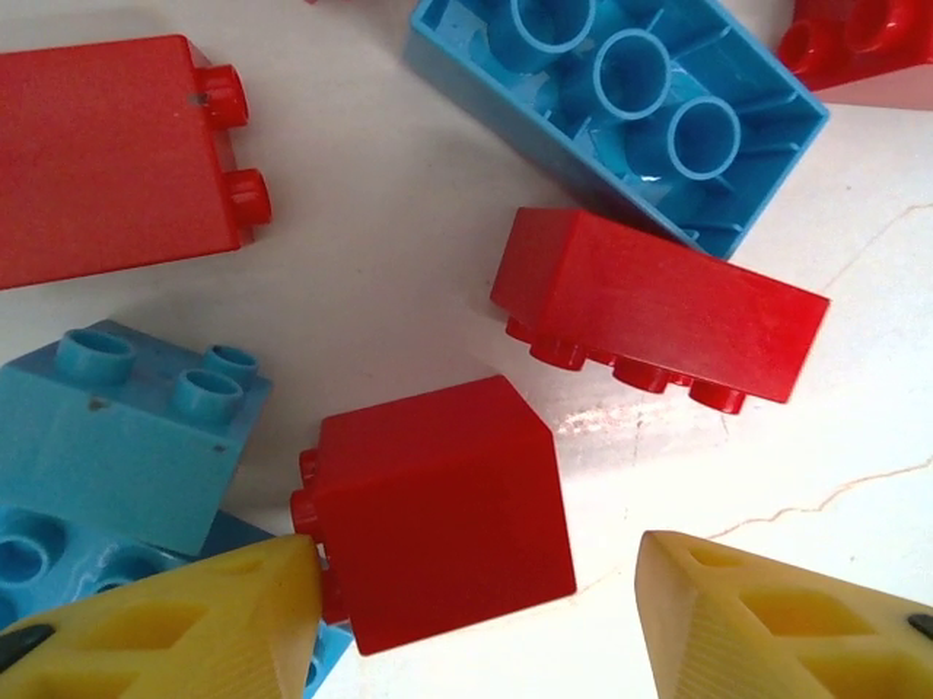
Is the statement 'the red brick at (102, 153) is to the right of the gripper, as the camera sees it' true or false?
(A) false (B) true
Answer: (A)
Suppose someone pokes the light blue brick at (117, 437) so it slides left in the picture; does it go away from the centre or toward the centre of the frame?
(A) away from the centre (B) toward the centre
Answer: (A)
